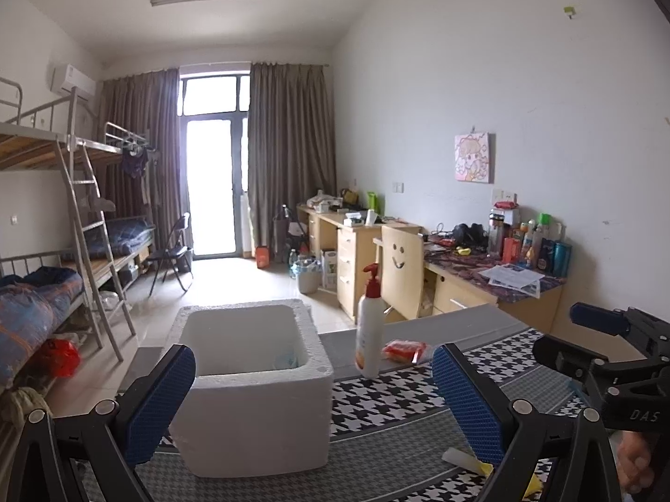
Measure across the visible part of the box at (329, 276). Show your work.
Actual size ≈ 37.3 cm
Endpoints: (329, 251), (329, 290)
Size in the image = 290 − 251 = 39 px
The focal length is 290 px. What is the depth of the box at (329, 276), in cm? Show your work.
Depth = focal length × actual size ÷ size in the image = 290 × 37.3 ÷ 39 = 277.4 cm
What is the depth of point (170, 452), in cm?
28.5
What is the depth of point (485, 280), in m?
0.904
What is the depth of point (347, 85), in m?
3.053
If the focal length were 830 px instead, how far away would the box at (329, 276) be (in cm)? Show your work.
Depth = focal length × actual size ÷ size in the image = 830 × 37.3 ÷ 39 = 793.8 cm
